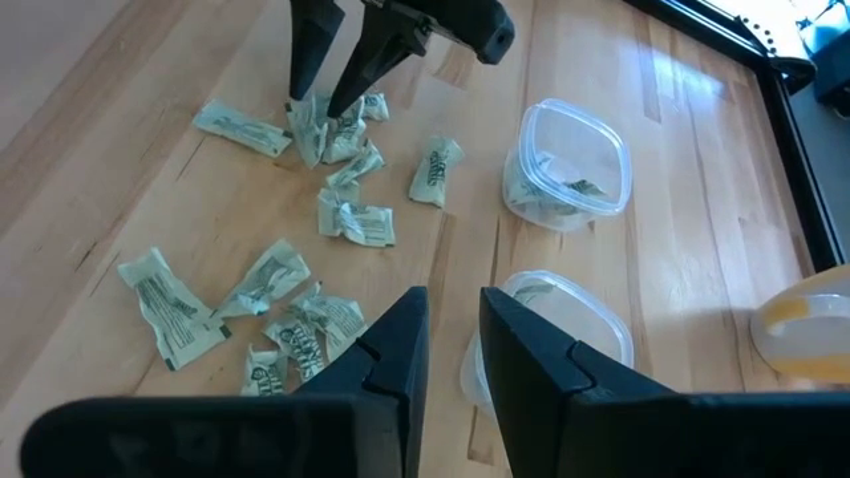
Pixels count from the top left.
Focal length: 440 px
<question>Report the distance the orange cup at (804, 325) lies ahead of the fingertips along the gripper's heading. (Unit: inches) Just the number.</question>
<answer>6.9</answer>
<question>Before approaching the orange cup at (804, 325), how far must I move horizontally and vertically to be lined up in inches? Just the number. Positive means right and down.</question>
<answer>(+10.5, +4.5)</answer>
